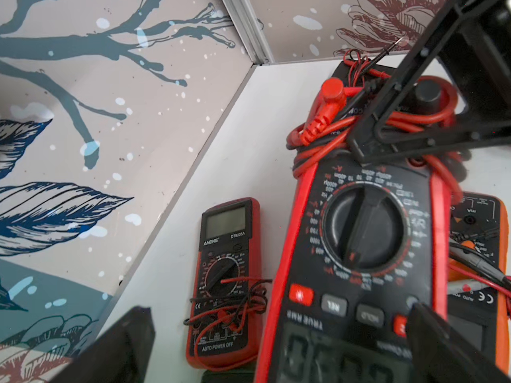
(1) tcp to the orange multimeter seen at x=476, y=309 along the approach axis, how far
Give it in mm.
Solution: 81 mm
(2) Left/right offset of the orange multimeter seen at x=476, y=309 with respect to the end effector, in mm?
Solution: right 160 mm
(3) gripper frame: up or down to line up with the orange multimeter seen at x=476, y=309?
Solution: down
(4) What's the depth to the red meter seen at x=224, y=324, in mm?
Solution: 286 mm
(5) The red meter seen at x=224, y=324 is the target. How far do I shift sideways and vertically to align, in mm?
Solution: left 58 mm; down 184 mm
